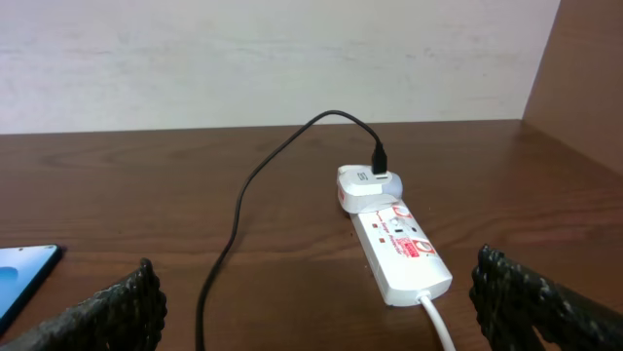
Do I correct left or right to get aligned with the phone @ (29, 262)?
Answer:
left
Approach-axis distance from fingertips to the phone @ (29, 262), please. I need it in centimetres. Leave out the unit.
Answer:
16.6
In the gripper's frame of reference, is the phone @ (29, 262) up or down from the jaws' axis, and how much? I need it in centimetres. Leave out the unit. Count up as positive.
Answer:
-13.3
